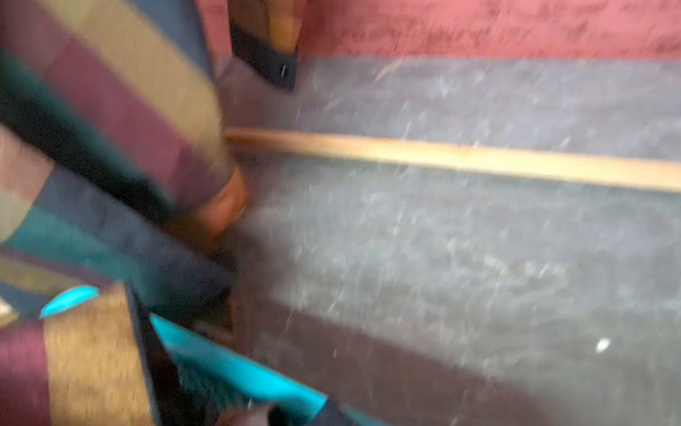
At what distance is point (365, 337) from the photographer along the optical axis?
332 mm

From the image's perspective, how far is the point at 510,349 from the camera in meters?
0.314

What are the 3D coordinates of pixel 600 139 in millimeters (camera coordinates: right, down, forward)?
(210, -55, 415)

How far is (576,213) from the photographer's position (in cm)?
37.4

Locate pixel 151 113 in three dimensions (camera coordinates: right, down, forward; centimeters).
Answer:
(-12.3, -6.1, 26.0)

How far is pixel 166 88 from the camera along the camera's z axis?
26.0cm

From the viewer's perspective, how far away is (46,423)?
0.429 feet

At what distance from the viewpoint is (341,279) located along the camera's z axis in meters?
0.368

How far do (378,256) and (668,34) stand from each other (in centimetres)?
31.3

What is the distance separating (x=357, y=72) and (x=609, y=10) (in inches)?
9.22

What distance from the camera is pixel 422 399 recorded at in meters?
0.299

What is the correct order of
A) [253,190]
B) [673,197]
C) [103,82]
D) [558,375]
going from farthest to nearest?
1. [253,190]
2. [673,197]
3. [558,375]
4. [103,82]

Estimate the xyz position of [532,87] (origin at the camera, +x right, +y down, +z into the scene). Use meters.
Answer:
(0.178, -0.110, 0.469)

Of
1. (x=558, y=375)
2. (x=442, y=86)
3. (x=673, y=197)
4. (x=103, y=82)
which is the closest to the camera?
(x=103, y=82)

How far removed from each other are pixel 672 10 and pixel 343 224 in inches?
12.55

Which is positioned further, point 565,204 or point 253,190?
point 253,190

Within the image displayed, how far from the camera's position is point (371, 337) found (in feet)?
1.087

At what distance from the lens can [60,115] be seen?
23.3 cm

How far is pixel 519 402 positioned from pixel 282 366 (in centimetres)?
16.1

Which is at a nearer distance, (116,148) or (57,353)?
(57,353)

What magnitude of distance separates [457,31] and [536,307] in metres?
0.308

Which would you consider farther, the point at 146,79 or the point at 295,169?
the point at 295,169

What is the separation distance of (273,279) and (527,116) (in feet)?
0.902
